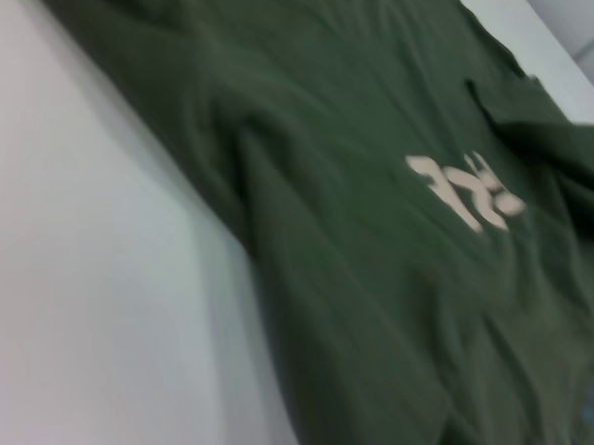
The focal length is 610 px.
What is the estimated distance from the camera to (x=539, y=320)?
0.336 metres

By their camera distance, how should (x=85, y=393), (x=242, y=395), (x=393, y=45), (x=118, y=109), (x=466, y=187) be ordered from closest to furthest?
(x=85, y=393) → (x=242, y=395) → (x=118, y=109) → (x=466, y=187) → (x=393, y=45)

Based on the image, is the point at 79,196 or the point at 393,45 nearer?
the point at 79,196

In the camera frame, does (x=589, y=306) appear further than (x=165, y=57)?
Yes

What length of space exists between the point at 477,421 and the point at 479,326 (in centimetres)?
5.4

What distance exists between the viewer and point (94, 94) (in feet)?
0.729

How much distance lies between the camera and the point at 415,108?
39.3 centimetres

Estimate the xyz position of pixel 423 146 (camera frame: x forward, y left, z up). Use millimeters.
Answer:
(370, -77, 46)

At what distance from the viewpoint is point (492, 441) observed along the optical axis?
24.9 cm

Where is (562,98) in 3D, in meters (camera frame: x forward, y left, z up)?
(0.657, -0.284, 0.133)

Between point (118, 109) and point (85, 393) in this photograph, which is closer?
point (85, 393)

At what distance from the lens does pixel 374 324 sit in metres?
0.222

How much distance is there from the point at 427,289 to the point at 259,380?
0.113 m

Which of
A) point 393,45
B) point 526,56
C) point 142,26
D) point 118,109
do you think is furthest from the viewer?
point 526,56

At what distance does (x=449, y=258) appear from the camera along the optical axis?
311 mm

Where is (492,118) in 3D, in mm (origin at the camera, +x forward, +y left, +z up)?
(467, -149, 80)

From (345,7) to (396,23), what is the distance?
60 mm

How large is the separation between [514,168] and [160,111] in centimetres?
29.9

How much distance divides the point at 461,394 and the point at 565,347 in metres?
0.116

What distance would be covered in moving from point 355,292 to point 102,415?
103 mm

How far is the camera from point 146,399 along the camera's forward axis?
0.170 m

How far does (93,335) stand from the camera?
0.559 ft

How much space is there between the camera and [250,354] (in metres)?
0.201
